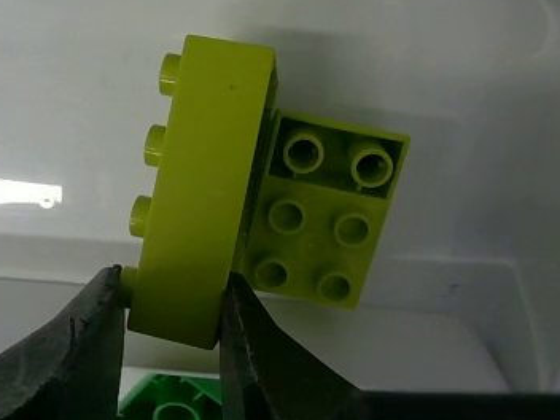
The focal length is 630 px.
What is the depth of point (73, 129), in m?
0.17
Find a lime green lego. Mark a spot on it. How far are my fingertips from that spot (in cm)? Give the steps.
Where the fingertips would meet: at (171, 284), depth: about 14.9 cm
Lime green lego: at (221, 81), depth: about 12.7 cm
Forward = object depth - fingertip depth = 12.7 - 14.9 = -2.2 cm
Right of the fingertips: about 1.1 cm
Down from the fingertips: about -4.4 cm
Distance = sqrt(forward^2 + right^2 + down^2) = sqrt((-2.2)^2 + 1.1^2 + (-4.4)^2) = 5.0 cm
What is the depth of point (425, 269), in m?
0.17
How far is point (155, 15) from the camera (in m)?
0.16
